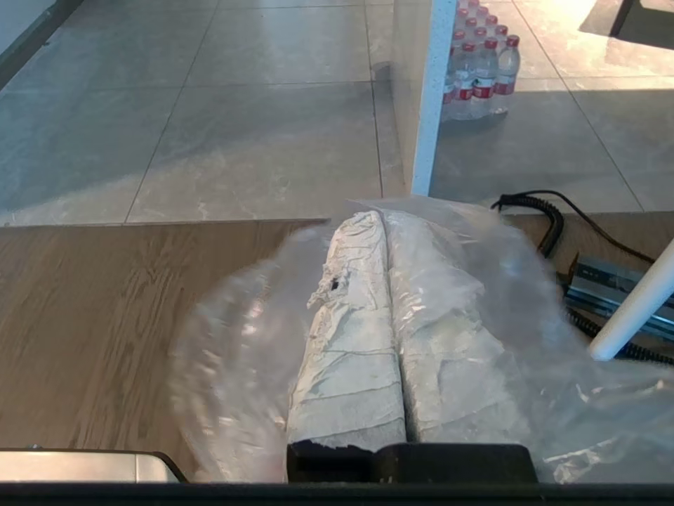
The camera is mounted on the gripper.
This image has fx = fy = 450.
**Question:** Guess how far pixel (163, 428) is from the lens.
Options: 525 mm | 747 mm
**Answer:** 747 mm

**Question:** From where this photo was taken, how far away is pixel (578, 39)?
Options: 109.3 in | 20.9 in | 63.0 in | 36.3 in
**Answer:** 63.0 in

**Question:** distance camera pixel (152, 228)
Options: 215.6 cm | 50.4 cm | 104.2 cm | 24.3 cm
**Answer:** 104.2 cm

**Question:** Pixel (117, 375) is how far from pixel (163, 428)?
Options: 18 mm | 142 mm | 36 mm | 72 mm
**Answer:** 142 mm

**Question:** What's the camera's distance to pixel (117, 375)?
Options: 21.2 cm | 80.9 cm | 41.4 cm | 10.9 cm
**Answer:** 80.9 cm

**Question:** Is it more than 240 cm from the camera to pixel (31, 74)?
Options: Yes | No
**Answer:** No

